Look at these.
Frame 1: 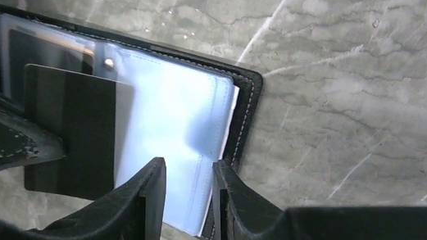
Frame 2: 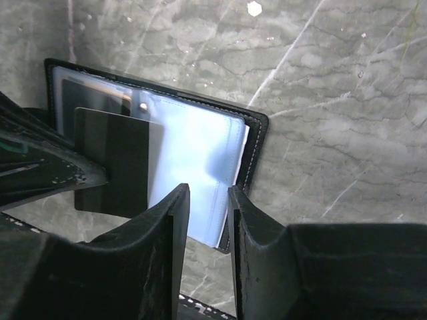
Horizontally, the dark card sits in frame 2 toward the left.
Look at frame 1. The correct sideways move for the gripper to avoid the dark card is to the right.
